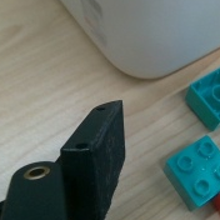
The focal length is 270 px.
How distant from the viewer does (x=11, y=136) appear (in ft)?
0.610

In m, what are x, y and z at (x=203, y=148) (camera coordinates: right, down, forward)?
(0.055, 0.023, 0.154)

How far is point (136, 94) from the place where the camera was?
0.196 m

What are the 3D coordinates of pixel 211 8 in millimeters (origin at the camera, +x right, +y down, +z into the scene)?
(57, -58, 144)

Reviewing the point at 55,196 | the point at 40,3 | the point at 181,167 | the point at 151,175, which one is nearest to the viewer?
the point at 55,196

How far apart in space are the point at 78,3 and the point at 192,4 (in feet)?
0.261

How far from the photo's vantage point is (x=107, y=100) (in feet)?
0.638

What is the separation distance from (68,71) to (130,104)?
0.052m

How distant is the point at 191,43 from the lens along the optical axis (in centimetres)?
16.7

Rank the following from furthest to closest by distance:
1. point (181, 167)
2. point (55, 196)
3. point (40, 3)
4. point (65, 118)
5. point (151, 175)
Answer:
point (40, 3) > point (65, 118) > point (151, 175) > point (181, 167) > point (55, 196)

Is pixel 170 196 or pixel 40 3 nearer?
pixel 170 196

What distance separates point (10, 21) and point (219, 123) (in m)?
0.177

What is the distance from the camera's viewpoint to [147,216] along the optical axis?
0.518ft

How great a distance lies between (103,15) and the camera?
153mm

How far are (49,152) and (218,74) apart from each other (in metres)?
0.122

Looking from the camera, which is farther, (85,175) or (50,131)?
(50,131)

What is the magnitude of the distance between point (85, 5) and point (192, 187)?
0.124m

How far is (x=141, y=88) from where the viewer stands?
0.198 meters

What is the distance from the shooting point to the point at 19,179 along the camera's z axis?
0.236 ft

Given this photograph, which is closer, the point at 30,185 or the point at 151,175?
the point at 30,185

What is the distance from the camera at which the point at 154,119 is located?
0.610 ft

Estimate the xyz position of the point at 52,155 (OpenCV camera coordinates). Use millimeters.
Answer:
(-34, 28, 179)

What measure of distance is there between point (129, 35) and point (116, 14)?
0.55 inches
